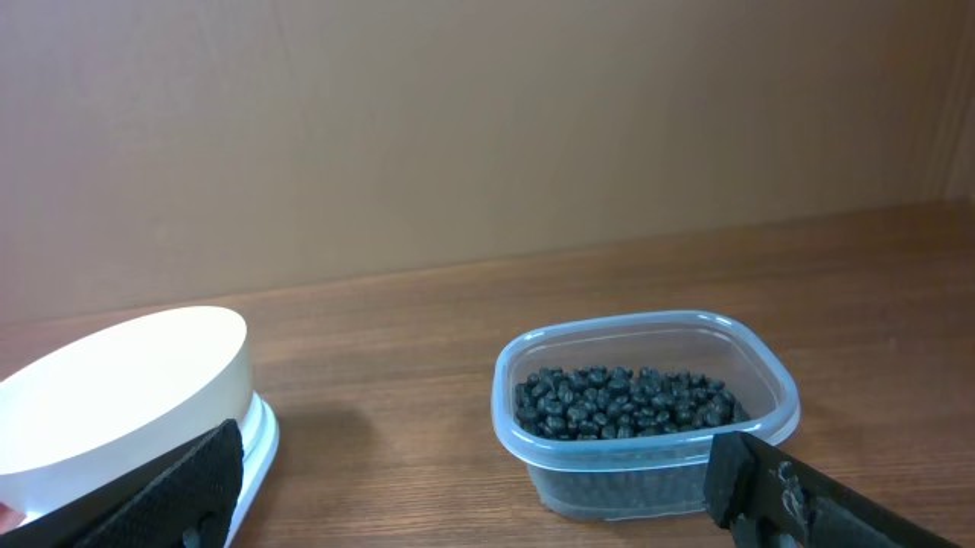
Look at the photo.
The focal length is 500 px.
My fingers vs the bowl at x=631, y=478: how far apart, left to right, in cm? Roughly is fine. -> right by 8 cm
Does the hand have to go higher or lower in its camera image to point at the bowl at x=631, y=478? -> down
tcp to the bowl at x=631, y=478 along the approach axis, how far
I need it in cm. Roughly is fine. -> 11 cm
